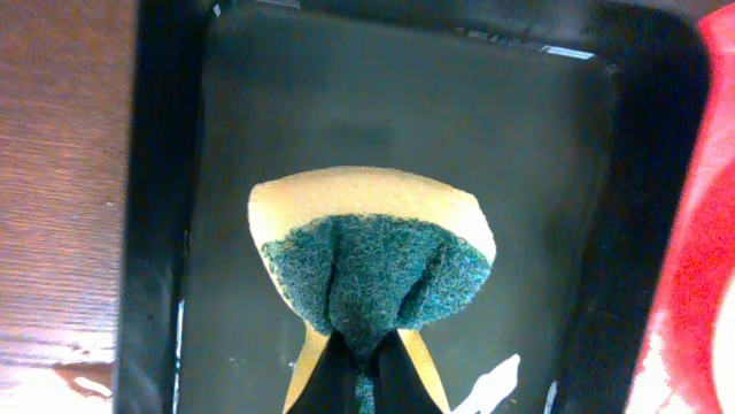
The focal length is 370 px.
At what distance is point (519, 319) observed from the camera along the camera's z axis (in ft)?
0.567

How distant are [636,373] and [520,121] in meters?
0.107

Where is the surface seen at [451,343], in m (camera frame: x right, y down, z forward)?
(0.039, 0.063, 0.174)

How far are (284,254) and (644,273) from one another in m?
0.135

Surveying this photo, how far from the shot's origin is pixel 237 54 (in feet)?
0.500

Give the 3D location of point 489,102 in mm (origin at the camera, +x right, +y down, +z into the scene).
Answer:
(52, -45, 159)

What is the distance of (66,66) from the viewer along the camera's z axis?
0.155 metres

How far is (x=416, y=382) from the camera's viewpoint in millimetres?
64

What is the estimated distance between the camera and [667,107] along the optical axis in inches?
5.32

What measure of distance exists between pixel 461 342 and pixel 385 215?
0.119m

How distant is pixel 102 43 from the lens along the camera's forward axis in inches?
6.06

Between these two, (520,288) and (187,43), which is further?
(520,288)

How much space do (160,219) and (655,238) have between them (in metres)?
0.184

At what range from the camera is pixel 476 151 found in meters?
0.162

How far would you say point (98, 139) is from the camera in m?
0.159

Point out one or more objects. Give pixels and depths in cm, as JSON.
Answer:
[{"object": "sponge", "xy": [373, 259], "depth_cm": 8.0}]
